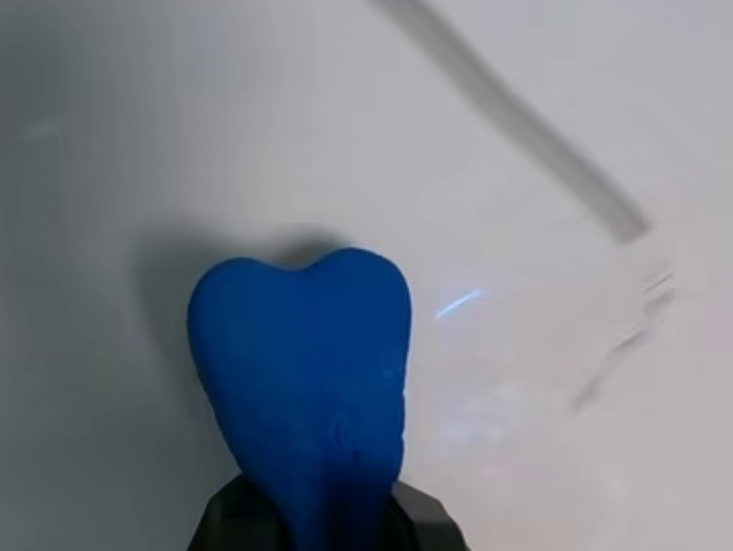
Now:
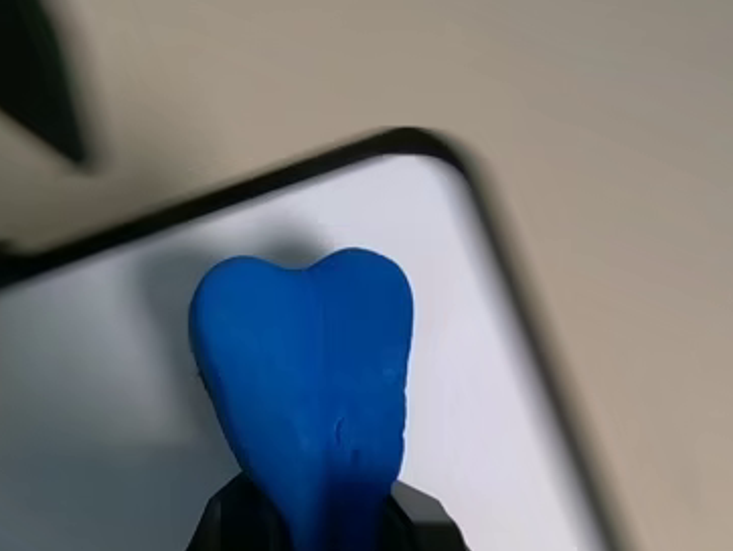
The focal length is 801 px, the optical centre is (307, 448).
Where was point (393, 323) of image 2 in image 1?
moved
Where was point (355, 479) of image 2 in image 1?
moved
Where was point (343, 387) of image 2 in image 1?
moved
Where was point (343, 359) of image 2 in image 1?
moved
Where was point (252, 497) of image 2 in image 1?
on the gripper
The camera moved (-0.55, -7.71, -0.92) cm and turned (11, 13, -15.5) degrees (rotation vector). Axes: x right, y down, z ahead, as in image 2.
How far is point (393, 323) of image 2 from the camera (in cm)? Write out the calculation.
Match in image 1: it moved, so can't triangulate
Depth ≈ 12.6 cm
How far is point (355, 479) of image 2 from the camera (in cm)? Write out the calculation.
Match in image 1: it moved, so can't triangulate
Depth ≈ 12.6 cm
